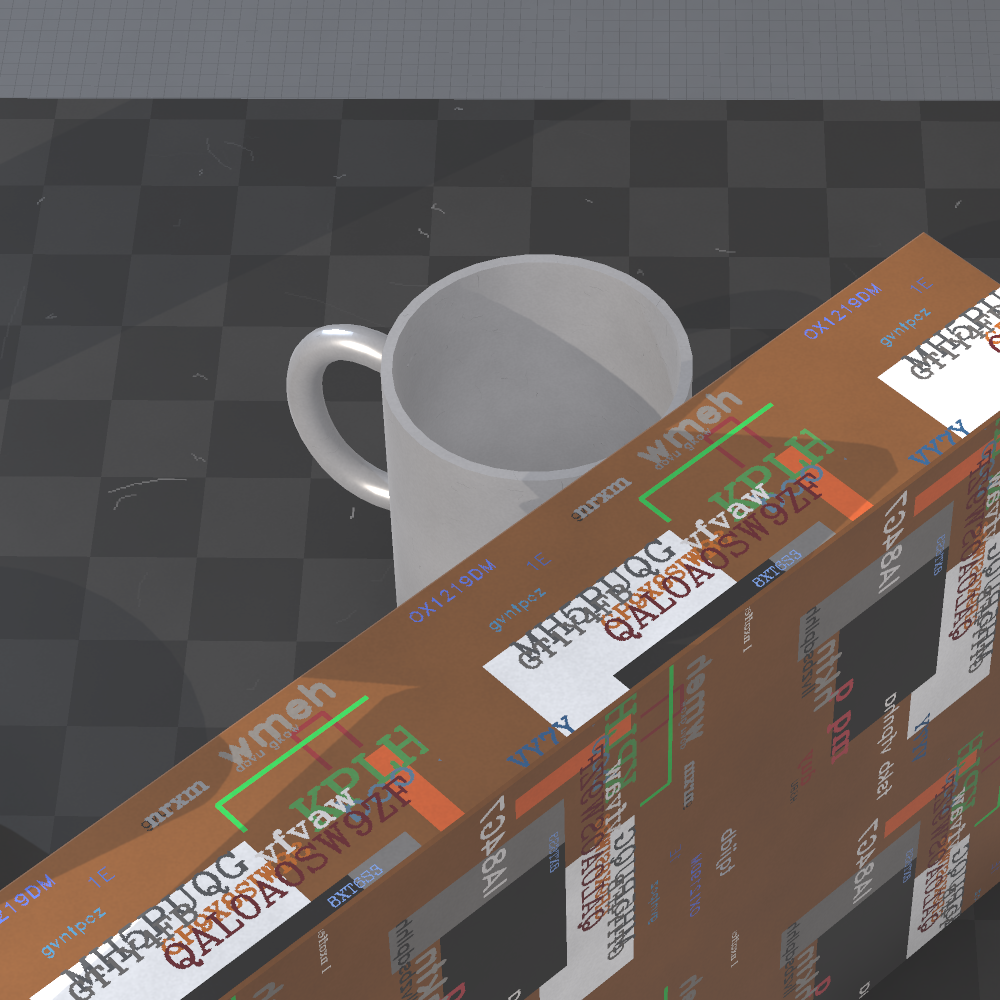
Q1. Any idea how far the spot at pixel (659, 690) is from the spot at pixel (72, 450)?
Options: 239 millimeters | 518 millimeters | 352 millimeters
A1. 352 millimeters

Q2. Any idea how far the spot at pixel (409, 350) is from the spot at pixel (972, 861)?
Options: 201 millimeters | 116 millimeters
A2. 201 millimeters

Q3. Any idea how far the spot at pixel (345, 67) is from the spot at pixel (68, 203)?
Options: 1354 millimeters | 2575 millimeters
A3. 1354 millimeters

Q4. Of the spot at pixel (668, 129) and the spot at pixel (972, 861), which lies nearer to the camera?
Options: the spot at pixel (972, 861) | the spot at pixel (668, 129)
A4. the spot at pixel (972, 861)

